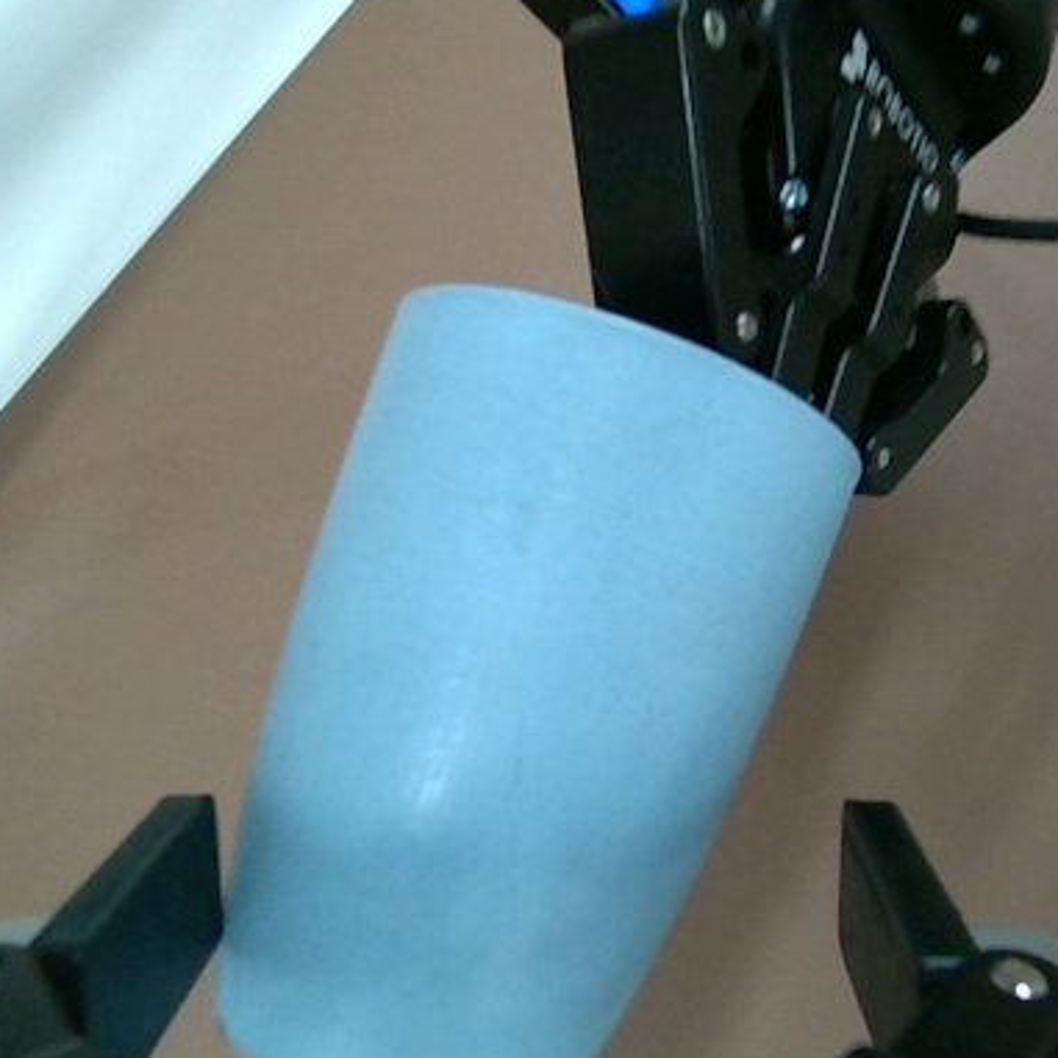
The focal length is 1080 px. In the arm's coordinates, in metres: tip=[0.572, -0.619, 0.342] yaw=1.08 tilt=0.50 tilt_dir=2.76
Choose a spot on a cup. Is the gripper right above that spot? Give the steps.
Cup: at (537, 698)
Spot straight below the gripper: (529, 865)
Error right in the image ≈ 0.006 m
Error up in the image ≈ 0.019 m
Image right, in the arm's axes = (cos(yaw), sin(yaw)) = (cos(1.08), sin(1.08)) = (0.471, 0.882)
Image up, in the arm's axes = (-sin(yaw), cos(yaw)) = (-0.882, 0.471)
Move = error right × image right + error up × image up = 0.006 × (0.471, 0.882) + 0.019 × (-0.882, 0.471) = (-0.014, 0.014) m
Target = tip + move = (0.572, -0.619) + (-0.014, 0.014) = (0.558, -0.605) m
Length of the move = √((-0.014)² + 0.014²) = 0.01980 m
Lined up (within 0.02 m)? 0.01980 < 0.02, so yes
